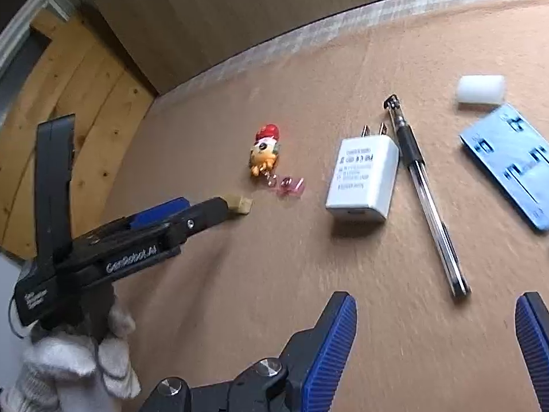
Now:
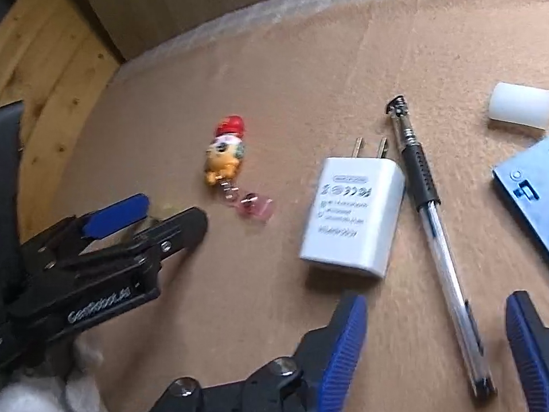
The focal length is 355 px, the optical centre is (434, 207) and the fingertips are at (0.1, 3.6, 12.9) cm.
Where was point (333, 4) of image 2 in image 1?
[340, 33]
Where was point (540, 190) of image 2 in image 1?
[494, 145]
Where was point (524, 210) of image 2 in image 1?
[483, 160]
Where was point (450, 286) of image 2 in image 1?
[432, 218]
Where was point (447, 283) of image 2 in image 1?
[430, 216]
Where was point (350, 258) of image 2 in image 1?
[360, 201]
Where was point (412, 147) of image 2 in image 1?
[403, 127]
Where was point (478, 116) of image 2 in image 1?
[451, 102]
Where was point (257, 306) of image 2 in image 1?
[293, 256]
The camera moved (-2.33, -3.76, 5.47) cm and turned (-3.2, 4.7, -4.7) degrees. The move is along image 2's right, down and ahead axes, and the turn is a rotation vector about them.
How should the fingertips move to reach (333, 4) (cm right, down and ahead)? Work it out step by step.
In image 1: (340, 33)
Lens distortion: too large to triangulate
Depth by eye ≈ 25.2 cm
Right of the camera ≈ -8.4 cm
Down from the camera ≈ -16.9 cm
From the fingertips = (right, down, depth) − fingertips = (-8.4, -16.9, 25.2) − (0.1, 3.6, 12.9) = (-8.5, -20.5, 12.3) cm
Between the fingers? no
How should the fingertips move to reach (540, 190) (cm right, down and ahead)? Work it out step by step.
In image 1: (494, 145)
Lens distortion: small
Without the rotation = (494, 145) rotated by (3.2, -4.7, 4.7) degrees = (471, 129)
Shift in x = 471 − 540 = -69 px
Pixels from centre = 471 − 434 = 37 px
Depth = (focal length × move right − pixels from centre × move ahead) ÷ shift = (355 × (-2.33) − 37 × 5.47) ÷ (-69) = (-827.15 − 202.39) ÷ (-69) = -1029.54 ÷ (-69) = 14.9 cm
Right of the camera ≈ 4.6 cm
Down from the camera ≈ -0.7 cm
From the fingertips = (right, down, depth) − fingertips = (4.6, -0.7, 14.9) − (0.1, 3.6, 12.9) = (4.5, -4.3, 2.0) cm
Between the fingers? no
